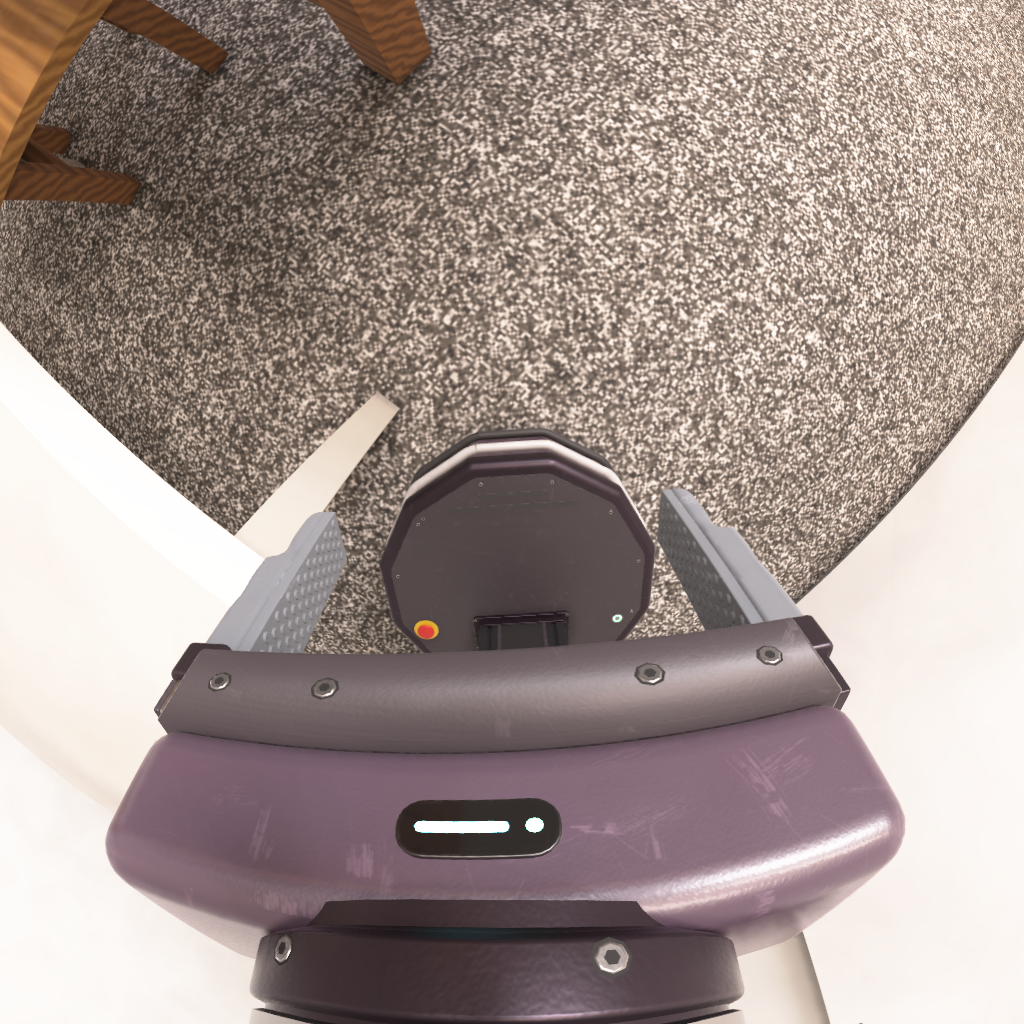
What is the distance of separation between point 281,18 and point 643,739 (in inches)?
51.36

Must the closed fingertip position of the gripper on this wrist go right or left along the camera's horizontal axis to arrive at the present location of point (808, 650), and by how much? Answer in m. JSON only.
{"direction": "right", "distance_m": 0.054}

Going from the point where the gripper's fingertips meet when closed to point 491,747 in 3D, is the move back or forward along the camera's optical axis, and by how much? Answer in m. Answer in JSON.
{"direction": "back", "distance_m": 0.104}

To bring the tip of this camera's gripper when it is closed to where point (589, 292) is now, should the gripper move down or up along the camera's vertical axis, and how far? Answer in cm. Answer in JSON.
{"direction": "up", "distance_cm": 44.0}

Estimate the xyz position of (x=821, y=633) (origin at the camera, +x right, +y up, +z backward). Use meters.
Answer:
(0.065, -0.026, -0.085)

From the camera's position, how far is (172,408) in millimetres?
957

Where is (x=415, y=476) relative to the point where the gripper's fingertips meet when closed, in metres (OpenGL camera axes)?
(-0.187, 0.075, -0.786)

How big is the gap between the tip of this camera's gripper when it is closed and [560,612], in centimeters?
76.4

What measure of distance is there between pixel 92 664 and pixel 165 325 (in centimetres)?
85.4

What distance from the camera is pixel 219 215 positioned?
30.31 inches

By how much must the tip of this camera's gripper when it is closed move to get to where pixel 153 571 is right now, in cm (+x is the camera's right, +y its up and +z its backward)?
(-28.2, -4.3, -14.9)

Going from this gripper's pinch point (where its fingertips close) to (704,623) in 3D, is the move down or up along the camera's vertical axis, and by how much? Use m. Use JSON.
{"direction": "down", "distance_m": 0.026}

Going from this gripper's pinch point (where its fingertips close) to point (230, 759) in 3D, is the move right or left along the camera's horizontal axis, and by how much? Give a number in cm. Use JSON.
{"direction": "left", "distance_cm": 3.5}

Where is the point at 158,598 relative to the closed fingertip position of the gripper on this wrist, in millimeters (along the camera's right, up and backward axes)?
(-289, -67, -161)

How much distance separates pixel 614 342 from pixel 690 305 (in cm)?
18.4

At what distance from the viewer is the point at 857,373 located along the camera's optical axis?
0.948 metres

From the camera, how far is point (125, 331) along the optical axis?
86.1cm

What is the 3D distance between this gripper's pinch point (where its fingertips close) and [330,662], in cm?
9.5

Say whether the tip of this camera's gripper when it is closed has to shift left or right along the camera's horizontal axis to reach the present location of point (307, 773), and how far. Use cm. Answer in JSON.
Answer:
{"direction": "left", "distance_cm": 2.2}

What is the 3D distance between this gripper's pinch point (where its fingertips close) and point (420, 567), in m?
0.716
